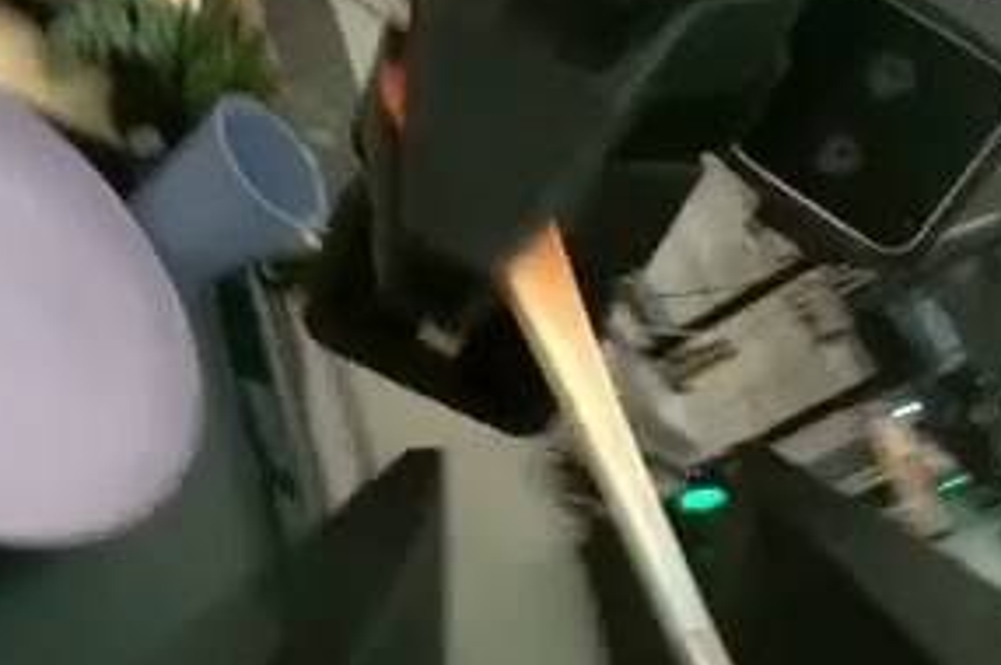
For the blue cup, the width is 4.3 inches.
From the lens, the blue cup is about 25.0 inches away.
